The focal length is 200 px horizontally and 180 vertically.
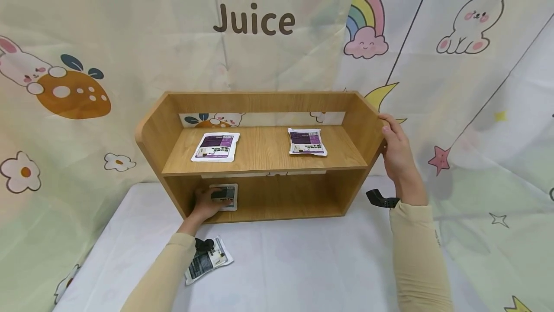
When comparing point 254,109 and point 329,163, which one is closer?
point 329,163

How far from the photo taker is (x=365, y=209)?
67.6 cm

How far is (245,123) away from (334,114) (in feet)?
0.893

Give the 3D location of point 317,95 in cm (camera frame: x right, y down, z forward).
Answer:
(11.2, -17.8, 53.7)

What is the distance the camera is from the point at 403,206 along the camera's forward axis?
0.387 metres

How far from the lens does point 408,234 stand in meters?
0.372

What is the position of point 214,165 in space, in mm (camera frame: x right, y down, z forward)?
(-143, 25, 474)

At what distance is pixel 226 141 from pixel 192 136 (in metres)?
0.109

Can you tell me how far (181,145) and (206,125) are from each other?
108 millimetres

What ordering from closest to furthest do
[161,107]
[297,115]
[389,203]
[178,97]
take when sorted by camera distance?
[389,203] < [161,107] < [178,97] < [297,115]

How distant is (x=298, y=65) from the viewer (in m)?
0.487

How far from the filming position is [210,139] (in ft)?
1.755

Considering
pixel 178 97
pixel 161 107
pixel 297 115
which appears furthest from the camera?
pixel 297 115

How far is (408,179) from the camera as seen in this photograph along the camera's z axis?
15.13 inches

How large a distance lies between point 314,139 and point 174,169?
0.353 metres

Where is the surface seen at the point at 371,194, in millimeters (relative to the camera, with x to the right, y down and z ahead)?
(202, 91, 427)

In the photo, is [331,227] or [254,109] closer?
[254,109]

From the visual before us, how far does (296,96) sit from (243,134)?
0.183 meters

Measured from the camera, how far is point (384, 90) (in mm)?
530

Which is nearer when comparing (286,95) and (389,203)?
(389,203)

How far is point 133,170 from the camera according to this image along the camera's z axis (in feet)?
2.350

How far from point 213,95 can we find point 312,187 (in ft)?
1.536

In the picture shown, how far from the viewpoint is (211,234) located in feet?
1.930
